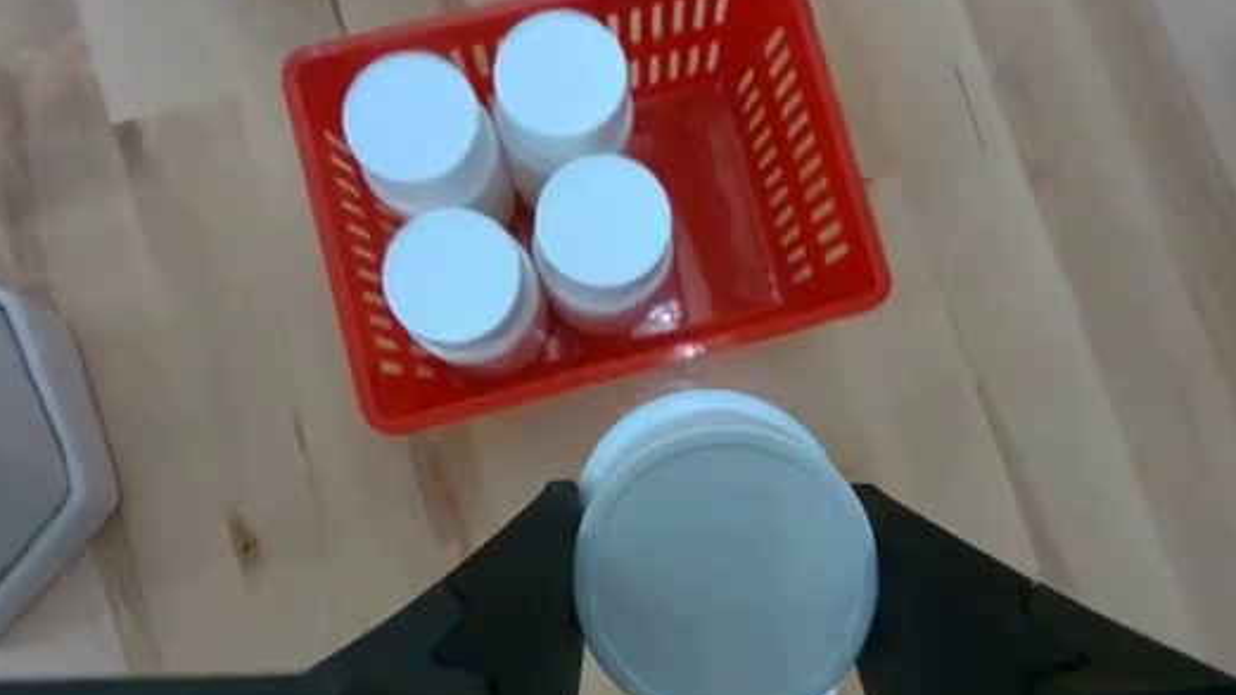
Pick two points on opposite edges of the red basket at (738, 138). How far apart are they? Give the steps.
Real span ≈ 15.6 cm
Opposite edges: (323, 248), (841, 119)
Span in the image = sqrt((841 - 323)^2 + (248 - 119)^2) = 534 px
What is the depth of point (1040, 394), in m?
0.283
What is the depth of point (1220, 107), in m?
0.298
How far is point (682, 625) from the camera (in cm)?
8.7
